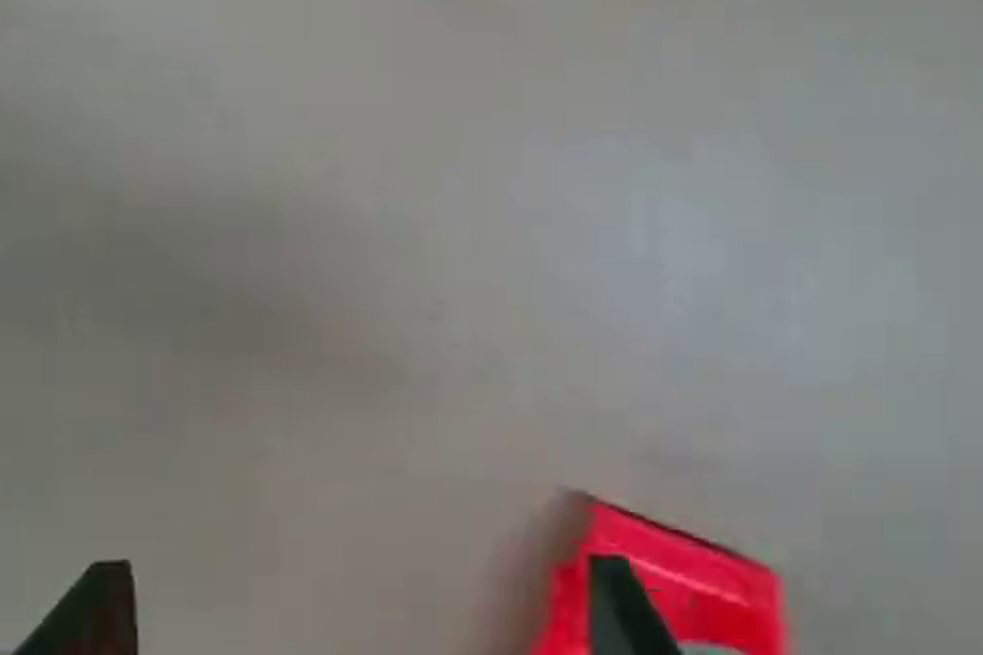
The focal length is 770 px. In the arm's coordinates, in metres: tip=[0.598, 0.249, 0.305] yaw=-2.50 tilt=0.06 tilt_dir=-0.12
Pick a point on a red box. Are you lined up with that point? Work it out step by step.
Red box: pixel (715, 600)
Spot straight below the gripper: (417, 349)
Offset right in the picture ≈ 0.168 m
Offset up in the picture ≈ -0.142 m
Picture right, in the arm's axes = (cos(yaw), sin(yaw)) = (cos(-2.50), sin(-2.50)) = (-0.801, -0.598)
Picture up, in the arm's axes = (-sin(yaw), cos(yaw)) = (0.598, -0.801)
Move = offset right · picture right + offset up · picture up = 0.168 · (-0.801, -0.598) + (-0.142) · (0.598, -0.801) = (-0.219, 0.013) m
New position = tip + move = (0.598, 0.249) + (-0.219, 0.013) = (0.379, 0.262) m
Length of the move = √((-0.219)² + 0.013²) = 0.219 m
Lined up (within 0.02 m)? 0.219 ≥ 0.02, so no
